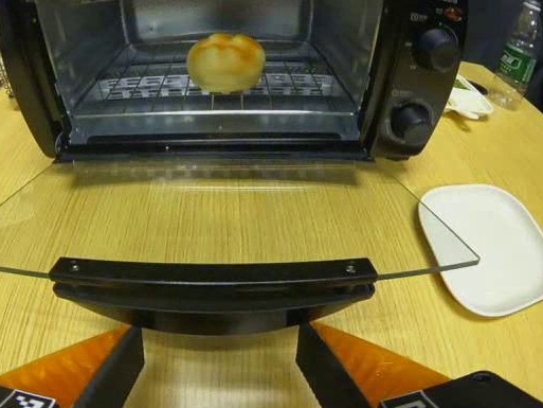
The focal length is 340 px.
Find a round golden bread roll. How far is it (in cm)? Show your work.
Pixel: (225, 61)
Edges: (186, 63), (265, 63)
Span in the image = 265 - 186 = 79 px
Actual span ~ 6.3 cm
Distance from the camera = focal length * actual span / span in the image = 340 * 6.3 / 79 = 27.1 cm
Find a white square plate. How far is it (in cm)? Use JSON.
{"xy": [490, 247], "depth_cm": 19.5}
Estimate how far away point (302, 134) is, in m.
0.251
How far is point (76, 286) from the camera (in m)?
0.123
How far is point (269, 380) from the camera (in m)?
0.150
